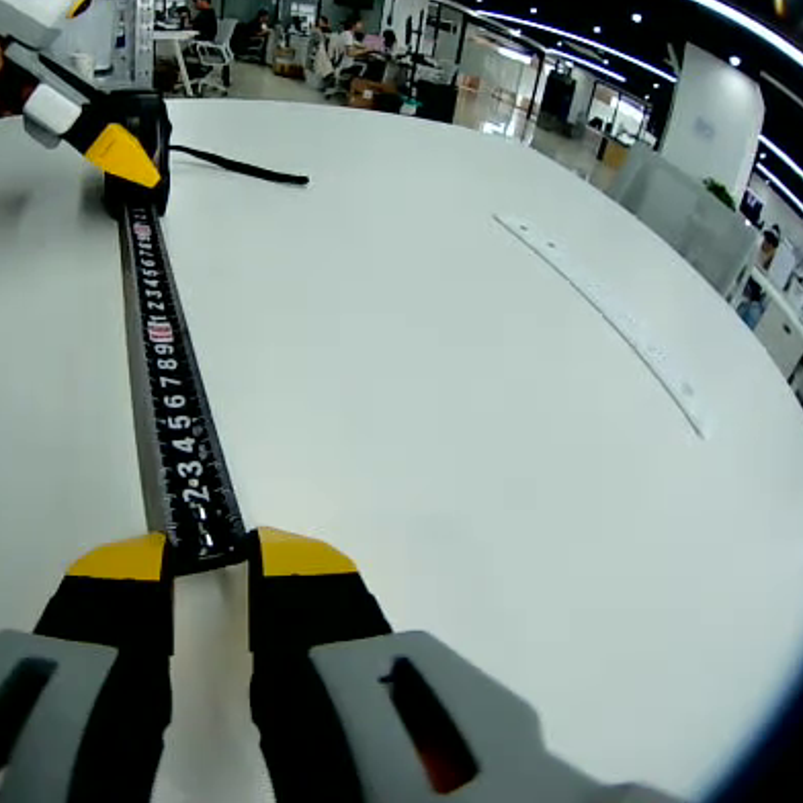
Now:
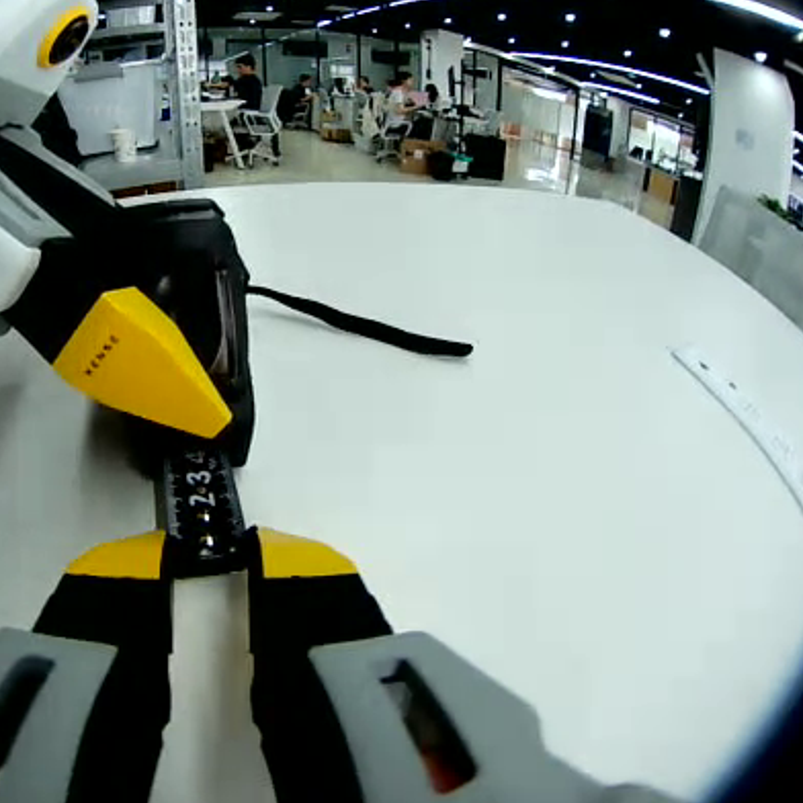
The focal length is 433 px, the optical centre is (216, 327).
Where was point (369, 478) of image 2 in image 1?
[226, 223]
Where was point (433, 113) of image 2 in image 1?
[386, 57]
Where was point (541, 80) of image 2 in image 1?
[507, 41]
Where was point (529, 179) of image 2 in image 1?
[483, 131]
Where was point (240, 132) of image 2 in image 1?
[192, 61]
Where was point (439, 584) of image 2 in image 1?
[256, 260]
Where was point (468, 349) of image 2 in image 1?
[305, 183]
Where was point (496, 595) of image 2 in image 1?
[290, 270]
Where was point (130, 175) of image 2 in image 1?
hidden
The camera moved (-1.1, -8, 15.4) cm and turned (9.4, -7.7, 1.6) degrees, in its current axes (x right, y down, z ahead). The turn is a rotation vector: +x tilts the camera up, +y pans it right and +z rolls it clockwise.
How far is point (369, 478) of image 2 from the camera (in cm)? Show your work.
In image 1: (226, 223)
Lens distortion: too large to triangulate
Depth ≈ 14.8 cm
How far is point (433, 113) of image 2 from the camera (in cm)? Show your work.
In image 1: (386, 57)
Lens distortion: too large to triangulate
Depth ≈ 387.4 cm
